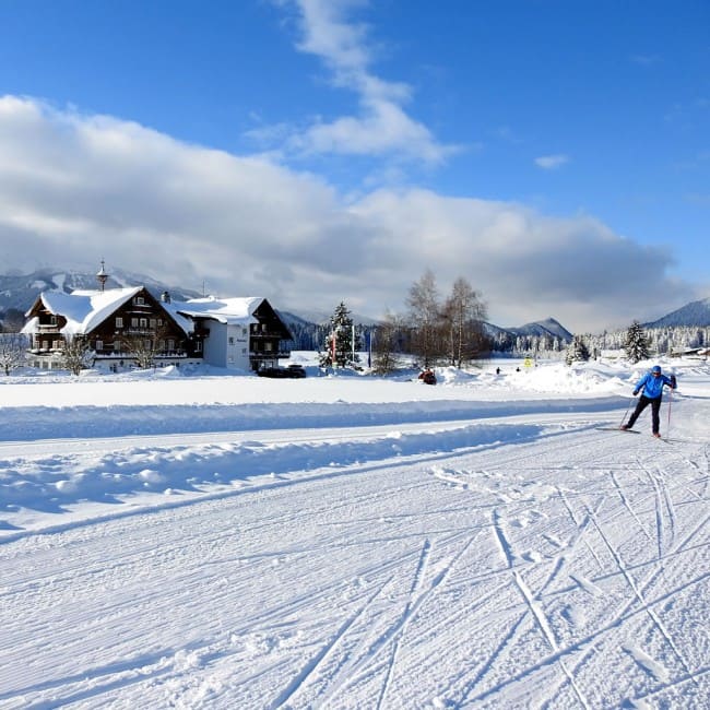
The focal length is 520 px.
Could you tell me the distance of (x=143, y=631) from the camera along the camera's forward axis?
3.43m

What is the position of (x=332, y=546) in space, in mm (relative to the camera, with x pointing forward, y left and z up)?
(4941, 211, -1807)

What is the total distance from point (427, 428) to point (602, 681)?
32.7 feet

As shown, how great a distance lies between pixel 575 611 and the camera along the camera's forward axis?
3.83 meters

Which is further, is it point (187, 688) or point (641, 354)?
point (641, 354)

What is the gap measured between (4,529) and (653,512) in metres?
7.09

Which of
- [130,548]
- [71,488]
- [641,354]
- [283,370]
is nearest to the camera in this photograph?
[130,548]

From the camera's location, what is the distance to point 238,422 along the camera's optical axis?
13.4m

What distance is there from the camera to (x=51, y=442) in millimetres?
10227

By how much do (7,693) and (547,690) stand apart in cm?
296

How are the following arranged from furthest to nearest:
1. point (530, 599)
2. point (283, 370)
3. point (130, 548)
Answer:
point (283, 370) > point (130, 548) > point (530, 599)

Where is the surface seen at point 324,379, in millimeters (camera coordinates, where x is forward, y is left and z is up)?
(32281, 1850, -1513)

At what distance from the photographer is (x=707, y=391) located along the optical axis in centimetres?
2700

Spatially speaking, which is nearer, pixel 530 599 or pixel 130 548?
pixel 530 599

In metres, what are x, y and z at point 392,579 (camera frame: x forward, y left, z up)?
(4.25, -0.31, -1.82)

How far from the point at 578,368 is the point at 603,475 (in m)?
28.0

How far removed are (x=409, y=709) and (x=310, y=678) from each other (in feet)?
1.91

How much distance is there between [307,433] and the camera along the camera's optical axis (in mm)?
12320

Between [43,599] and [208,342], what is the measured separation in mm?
53098

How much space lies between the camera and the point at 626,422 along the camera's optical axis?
15.1 metres

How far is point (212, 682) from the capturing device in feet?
9.66

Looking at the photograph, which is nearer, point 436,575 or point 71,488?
point 436,575

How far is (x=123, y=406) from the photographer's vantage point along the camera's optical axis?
44.1ft
